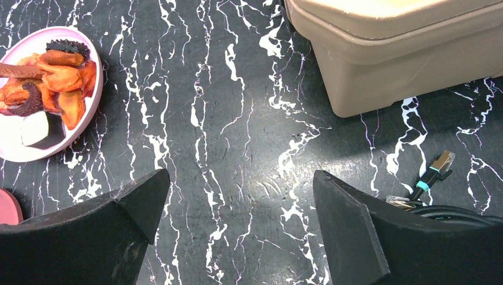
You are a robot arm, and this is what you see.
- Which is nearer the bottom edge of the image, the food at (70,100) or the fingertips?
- the fingertips
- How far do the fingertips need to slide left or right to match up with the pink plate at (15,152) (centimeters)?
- left 31.0 cm
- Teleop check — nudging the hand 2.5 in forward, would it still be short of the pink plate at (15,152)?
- yes
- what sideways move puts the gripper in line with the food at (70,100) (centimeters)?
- left 23.4 cm
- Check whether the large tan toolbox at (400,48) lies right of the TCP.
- yes
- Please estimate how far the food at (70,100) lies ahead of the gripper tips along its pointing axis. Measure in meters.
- about 0.187 m
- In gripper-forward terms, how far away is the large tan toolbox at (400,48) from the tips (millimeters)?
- about 22 mm
